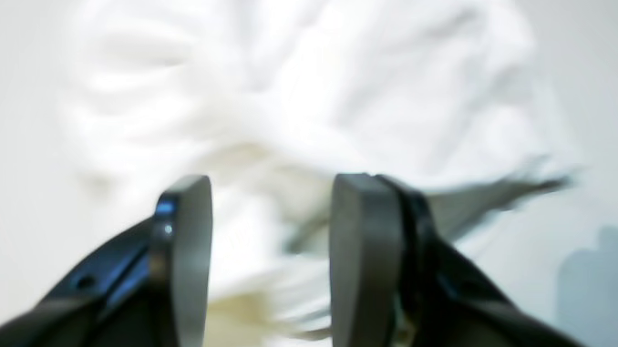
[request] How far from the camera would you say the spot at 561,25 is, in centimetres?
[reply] 33.5 cm
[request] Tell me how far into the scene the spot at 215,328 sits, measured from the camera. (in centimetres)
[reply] 20.6 cm
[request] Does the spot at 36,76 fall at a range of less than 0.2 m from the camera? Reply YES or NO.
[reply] NO
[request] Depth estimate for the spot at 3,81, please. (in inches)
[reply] 10.8 in
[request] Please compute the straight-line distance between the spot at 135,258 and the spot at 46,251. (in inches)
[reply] 6.3 in
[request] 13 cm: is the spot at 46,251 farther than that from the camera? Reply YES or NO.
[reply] YES
